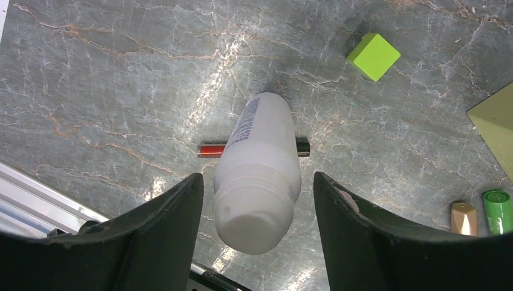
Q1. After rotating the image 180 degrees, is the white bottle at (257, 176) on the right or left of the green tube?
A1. Right

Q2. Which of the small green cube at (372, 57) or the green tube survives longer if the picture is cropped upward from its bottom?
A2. The small green cube

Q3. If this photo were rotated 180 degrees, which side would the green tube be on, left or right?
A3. Left

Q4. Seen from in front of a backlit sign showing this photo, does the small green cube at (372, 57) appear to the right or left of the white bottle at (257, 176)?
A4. Right

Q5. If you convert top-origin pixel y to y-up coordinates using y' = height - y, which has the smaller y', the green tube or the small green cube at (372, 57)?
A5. The green tube

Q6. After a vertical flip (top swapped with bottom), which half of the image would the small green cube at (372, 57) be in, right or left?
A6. Right

